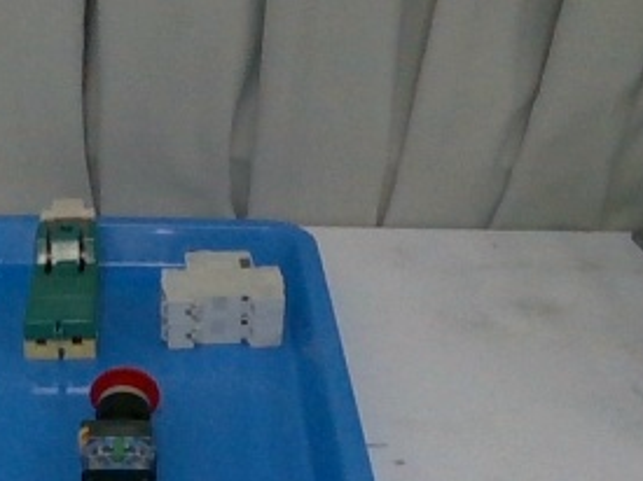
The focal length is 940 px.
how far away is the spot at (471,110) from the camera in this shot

72.3 cm.

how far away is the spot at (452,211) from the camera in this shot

76.5 cm.

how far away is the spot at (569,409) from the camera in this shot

57.8 cm.

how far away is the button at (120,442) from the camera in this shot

44.5 cm.

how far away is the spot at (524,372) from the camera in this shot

61.2 cm.

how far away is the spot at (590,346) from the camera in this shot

64.8 cm.

